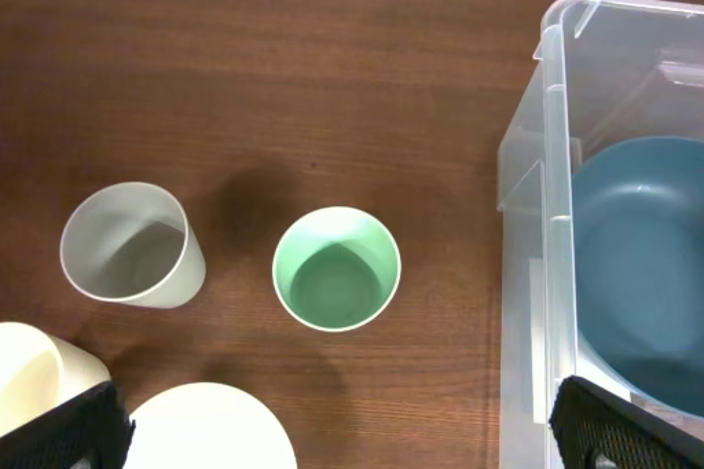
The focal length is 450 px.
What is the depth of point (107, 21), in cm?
43.3
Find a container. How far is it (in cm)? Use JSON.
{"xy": [655, 68], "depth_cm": 30.1}
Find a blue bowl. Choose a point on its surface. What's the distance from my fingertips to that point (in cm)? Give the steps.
Where the fingertips would meet: pixel (341, 404), depth ≈ 9.5 cm
Blue bowl: pixel (679, 202), depth ≈ 36.7 cm
Ahead = object depth − fingertip depth = 36.7 − 9.5 = 27.2 cm
Right of the fingertips ≈ 27.8 cm
Down from the fingertips ≈ -7.0 cm
Distance = √(ahead² + right² + down²) = √(27.2² + 27.8² + (-7.0)²) = 39.5 cm
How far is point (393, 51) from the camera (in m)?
0.43
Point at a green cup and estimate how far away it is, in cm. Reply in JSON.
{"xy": [337, 253], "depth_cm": 34.0}
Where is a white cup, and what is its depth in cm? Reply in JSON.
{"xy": [132, 260], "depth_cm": 34.0}
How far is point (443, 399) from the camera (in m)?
0.33
